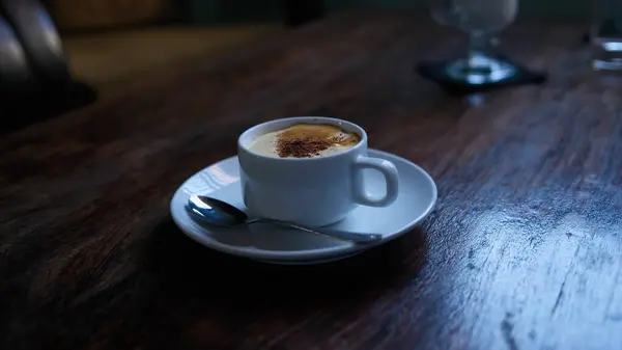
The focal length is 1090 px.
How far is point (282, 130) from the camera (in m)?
0.695
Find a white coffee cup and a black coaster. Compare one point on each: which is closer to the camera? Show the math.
White coffee cup: at (310, 179), depth ≈ 62.7 cm
Black coaster: at (471, 88), depth ≈ 95.3 cm
Compare the depths: 62.7 < 95.3
Closer: white coffee cup
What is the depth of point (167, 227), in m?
0.675
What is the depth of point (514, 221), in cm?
66.5
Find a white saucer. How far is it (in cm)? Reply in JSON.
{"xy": [302, 241], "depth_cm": 62.7}
